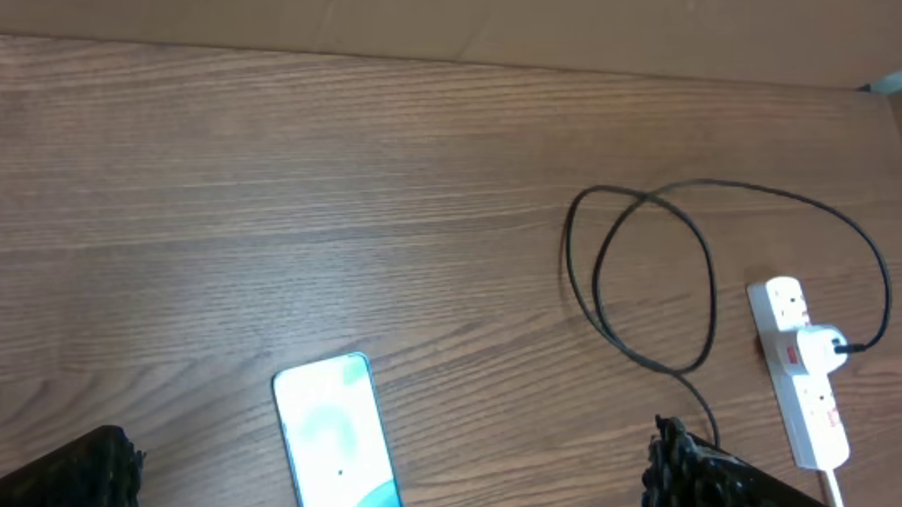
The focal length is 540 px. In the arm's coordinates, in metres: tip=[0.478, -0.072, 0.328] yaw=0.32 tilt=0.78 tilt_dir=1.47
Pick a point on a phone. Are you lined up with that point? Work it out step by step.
Phone: pixel (324, 389)
Where the gripper would land if lowered vertically: (226, 411)
Gap right in the picture ≈ 0.071 m
Gap up in the picture ≈ 0.017 m
Picture right, in the arm's axes = (cos(yaw), sin(yaw)) = (cos(0.32), sin(0.32)) = (0.949, 0.315)
Picture up, in the arm's axes = (-sin(yaw), cos(yaw)) = (-0.315, 0.949)
Move = gap right * picture right + gap up * picture up = 0.071 * (0.949, 0.315) + 0.017 * (-0.315, 0.949) = (0.062, 0.038) m
Target = tip + move = (0.478, -0.072) + (0.062, 0.038) = (0.540, -0.034) m
Distance to move = sqrt(0.062^2 + 0.038^2) = 0.073 m
Lined up (within 0.02 m)? 0.073 >= 0.02, so no
